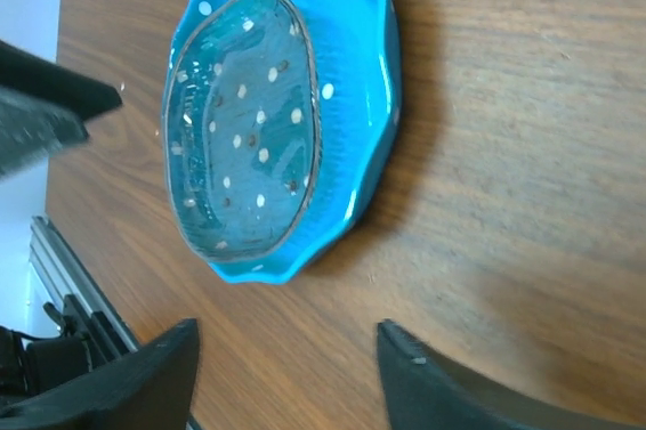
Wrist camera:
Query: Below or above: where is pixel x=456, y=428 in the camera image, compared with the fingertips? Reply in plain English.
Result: Pixel x=456, y=428 appears below the fingertips in the camera image.
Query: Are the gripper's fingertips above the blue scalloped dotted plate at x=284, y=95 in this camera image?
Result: No.
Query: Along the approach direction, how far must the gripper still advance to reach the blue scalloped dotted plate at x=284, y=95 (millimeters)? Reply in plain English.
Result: Along the tool axis, the blue scalloped dotted plate at x=284, y=95 sits beyond the tool tip by 150 millimeters.
